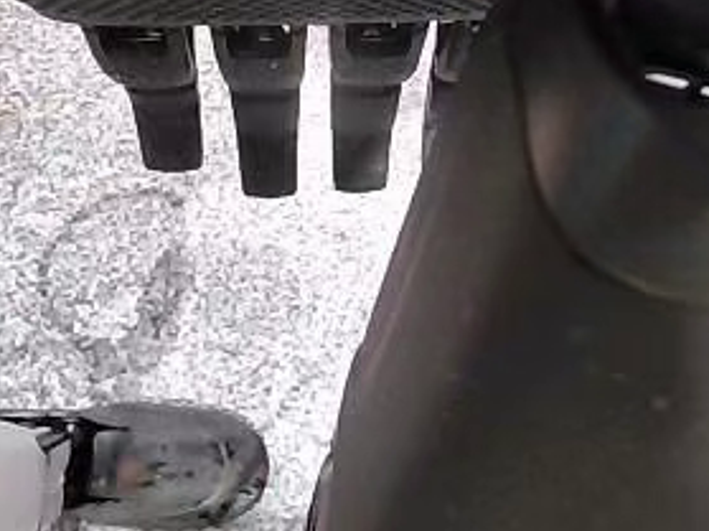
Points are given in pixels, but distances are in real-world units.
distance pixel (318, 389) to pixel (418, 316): 44.5 centimetres
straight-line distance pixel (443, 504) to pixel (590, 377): 2.0 centimetres
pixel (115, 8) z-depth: 9.0 centimetres
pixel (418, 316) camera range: 6.8 centimetres
